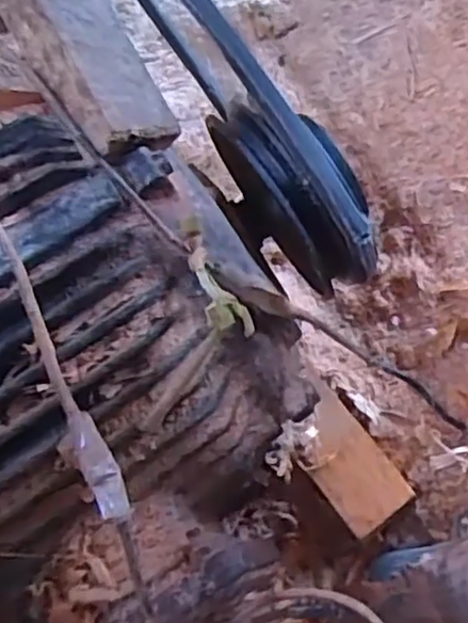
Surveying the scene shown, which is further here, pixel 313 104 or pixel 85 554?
pixel 313 104

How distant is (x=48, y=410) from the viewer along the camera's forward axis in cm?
34.1

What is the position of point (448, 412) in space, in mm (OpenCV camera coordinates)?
(165, 76, 525)

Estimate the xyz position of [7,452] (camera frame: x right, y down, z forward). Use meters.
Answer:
(-0.108, 0.067, 0.345)

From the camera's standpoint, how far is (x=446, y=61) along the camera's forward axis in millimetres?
590

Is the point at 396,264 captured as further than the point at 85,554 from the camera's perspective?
Yes

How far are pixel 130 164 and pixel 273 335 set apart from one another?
123 mm

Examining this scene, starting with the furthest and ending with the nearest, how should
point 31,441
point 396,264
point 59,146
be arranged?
point 396,264 → point 59,146 → point 31,441

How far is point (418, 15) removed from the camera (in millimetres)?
610

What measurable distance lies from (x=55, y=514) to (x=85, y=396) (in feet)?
0.213

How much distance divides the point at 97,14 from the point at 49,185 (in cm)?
9.6

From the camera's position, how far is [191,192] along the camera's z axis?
1.233 ft

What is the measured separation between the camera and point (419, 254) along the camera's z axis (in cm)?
58.0

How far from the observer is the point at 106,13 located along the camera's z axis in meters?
0.368

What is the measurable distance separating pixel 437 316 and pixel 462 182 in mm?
119

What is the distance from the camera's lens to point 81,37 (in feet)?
1.131

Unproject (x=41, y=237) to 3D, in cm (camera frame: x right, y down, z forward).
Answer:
(-9.6, -3.8, 34.7)

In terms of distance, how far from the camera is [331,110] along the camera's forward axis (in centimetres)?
63.2

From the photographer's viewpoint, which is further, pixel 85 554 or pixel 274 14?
pixel 274 14

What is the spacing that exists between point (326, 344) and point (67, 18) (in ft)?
1.088

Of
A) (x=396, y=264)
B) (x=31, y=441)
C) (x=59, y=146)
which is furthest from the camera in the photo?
(x=396, y=264)

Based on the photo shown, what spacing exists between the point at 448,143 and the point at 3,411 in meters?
0.429

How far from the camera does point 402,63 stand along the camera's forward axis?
0.614 metres
